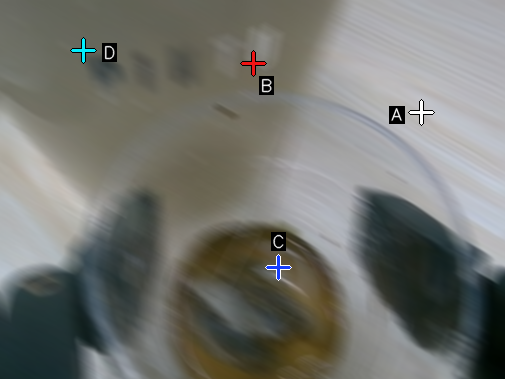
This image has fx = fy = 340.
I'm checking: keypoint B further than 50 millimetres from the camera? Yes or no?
yes
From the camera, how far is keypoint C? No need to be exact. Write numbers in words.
one hundred forty-three millimetres
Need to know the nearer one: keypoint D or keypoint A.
keypoint D
